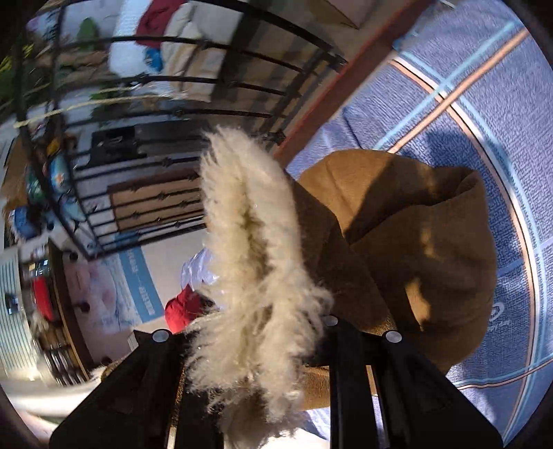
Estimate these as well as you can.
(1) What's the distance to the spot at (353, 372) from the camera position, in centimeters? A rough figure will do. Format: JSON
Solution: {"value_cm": 5}
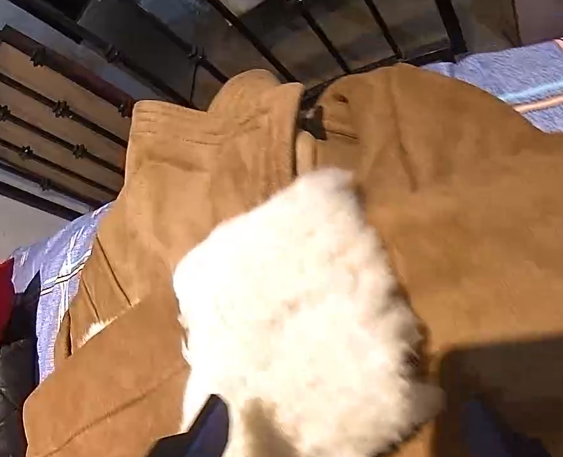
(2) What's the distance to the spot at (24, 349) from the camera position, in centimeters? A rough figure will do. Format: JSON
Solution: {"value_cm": 54}
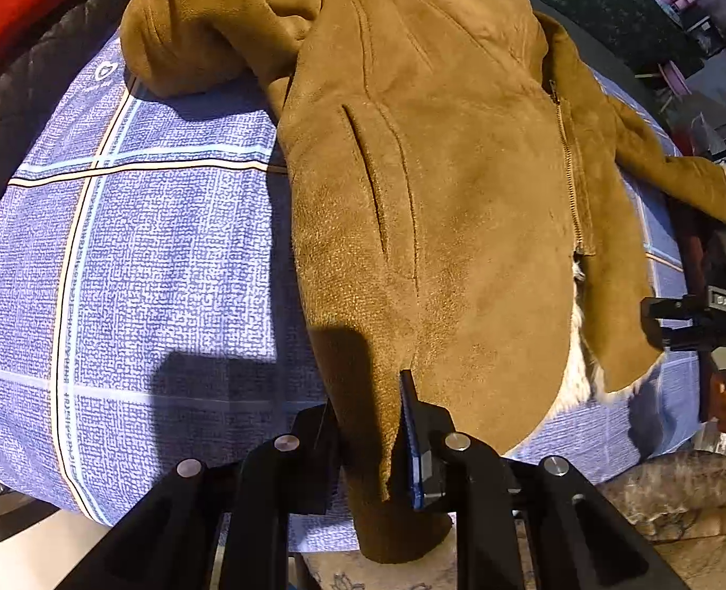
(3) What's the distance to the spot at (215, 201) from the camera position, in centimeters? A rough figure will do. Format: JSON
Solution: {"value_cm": 19}
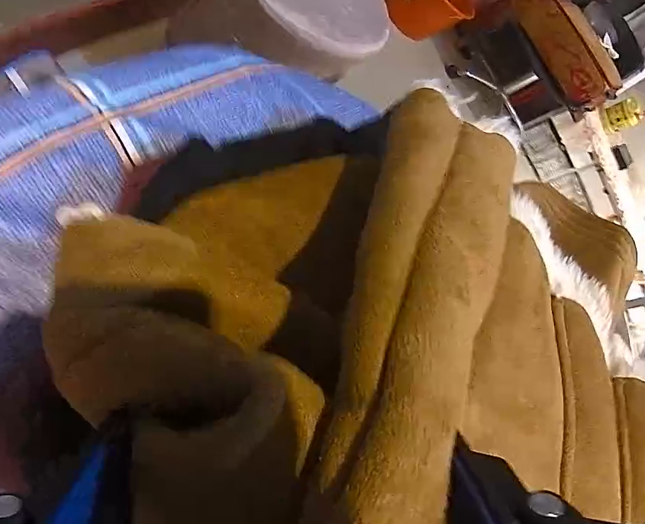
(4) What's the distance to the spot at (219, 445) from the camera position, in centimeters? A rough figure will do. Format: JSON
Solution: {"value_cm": 9}
